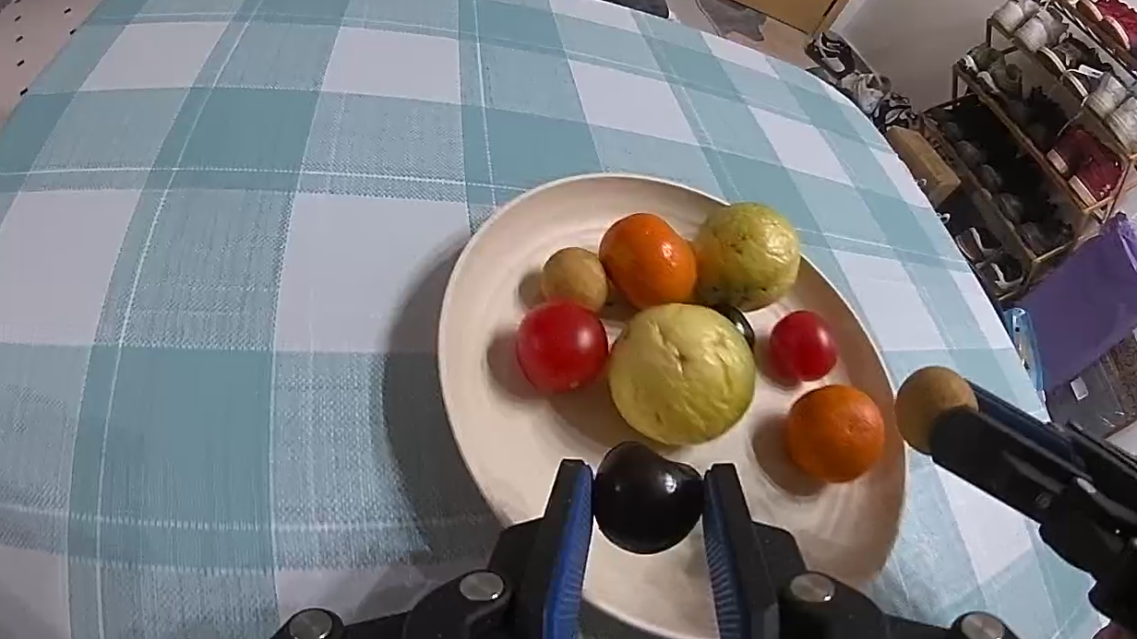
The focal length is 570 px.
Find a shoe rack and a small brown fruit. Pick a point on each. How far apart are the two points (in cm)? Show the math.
Shoe rack: pixel (1060, 124), depth ~ 146.0 cm
Small brown fruit: pixel (573, 280), depth ~ 23.6 cm
Gap across the image ~ 159.0 cm
Depth gap = 146.0 - 23.6 = 122.4 cm
Total distance = sqrt(gap across the image**2 + depth gap**2) = sqrt(159.0**2 + 122.4**2) = 200.7 cm
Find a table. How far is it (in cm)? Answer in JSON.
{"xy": [202, 234], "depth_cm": 19.0}
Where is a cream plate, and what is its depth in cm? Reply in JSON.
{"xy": [497, 271], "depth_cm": 23.6}
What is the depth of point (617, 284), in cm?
24.8
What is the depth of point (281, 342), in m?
0.188
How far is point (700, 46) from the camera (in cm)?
50.7
